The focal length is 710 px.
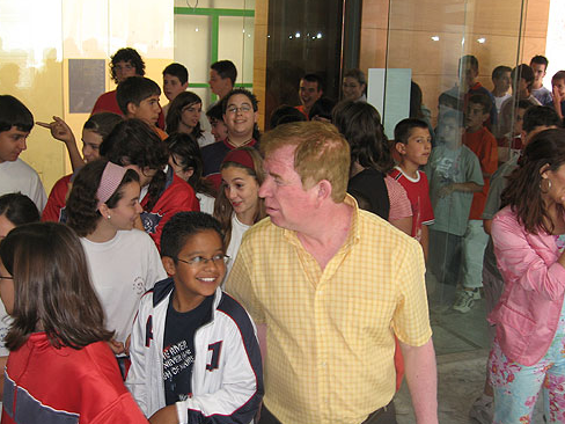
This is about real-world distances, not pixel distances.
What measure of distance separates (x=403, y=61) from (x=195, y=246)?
4.21 metres

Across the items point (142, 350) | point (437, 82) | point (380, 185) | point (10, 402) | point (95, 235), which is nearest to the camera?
point (10, 402)

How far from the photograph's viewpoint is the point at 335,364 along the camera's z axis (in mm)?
2122

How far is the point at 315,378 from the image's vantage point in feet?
6.96

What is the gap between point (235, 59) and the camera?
8352mm

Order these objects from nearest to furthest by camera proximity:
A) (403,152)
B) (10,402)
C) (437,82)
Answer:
1. (10,402)
2. (403,152)
3. (437,82)

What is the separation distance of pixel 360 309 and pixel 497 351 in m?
1.34

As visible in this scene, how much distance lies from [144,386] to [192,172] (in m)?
2.01

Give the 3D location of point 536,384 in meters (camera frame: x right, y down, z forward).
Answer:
(1.08, 0.73, 3.06)

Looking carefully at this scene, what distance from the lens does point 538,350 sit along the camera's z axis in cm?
298

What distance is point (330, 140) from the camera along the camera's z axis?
211 cm

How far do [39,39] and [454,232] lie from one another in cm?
397

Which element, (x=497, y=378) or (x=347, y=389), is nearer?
(x=347, y=389)

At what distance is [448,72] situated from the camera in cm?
567

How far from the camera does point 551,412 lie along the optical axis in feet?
10.1

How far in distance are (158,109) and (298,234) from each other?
2.88 m

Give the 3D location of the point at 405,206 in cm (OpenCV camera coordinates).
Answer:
(76, -3, 444)

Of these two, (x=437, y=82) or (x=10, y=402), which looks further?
(x=437, y=82)

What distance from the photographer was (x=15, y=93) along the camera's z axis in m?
6.31

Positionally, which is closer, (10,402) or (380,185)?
(10,402)

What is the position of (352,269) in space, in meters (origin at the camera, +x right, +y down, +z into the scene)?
(0.21, 0.17, 2.10)

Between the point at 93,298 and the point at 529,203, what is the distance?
1.94 meters

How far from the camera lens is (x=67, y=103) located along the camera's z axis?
21.6 ft
